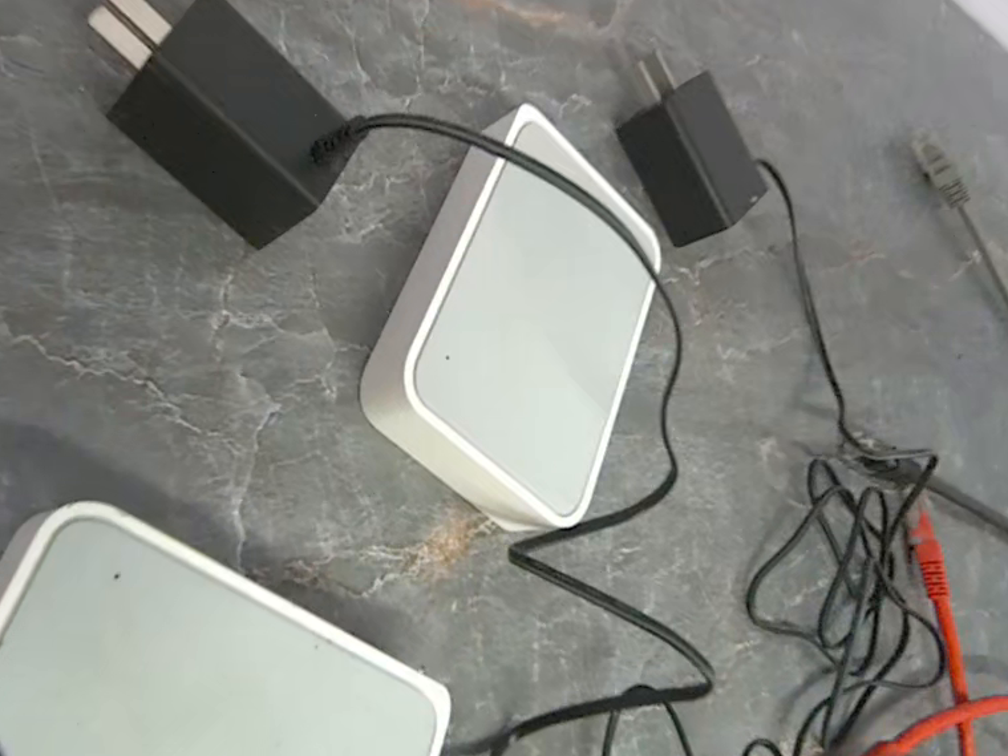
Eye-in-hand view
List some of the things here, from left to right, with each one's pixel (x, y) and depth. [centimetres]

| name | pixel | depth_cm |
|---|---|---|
| white router box | [502, 363] | 24.7 |
| black power adapter | [689, 153] | 31.6 |

